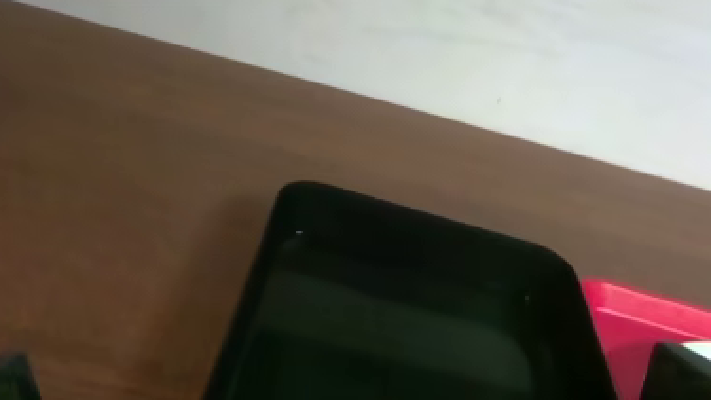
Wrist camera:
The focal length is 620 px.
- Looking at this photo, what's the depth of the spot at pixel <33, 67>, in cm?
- Looks like 49.0 cm.
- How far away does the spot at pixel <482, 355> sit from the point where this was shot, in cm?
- About 35.7 cm from the camera.
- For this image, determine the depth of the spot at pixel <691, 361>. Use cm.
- About 8.7 cm.
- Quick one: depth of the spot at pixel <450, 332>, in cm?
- It's roughly 36.6 cm from the lens.
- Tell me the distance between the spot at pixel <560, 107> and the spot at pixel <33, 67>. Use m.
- 0.485 m
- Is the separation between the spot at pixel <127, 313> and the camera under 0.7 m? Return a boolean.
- True
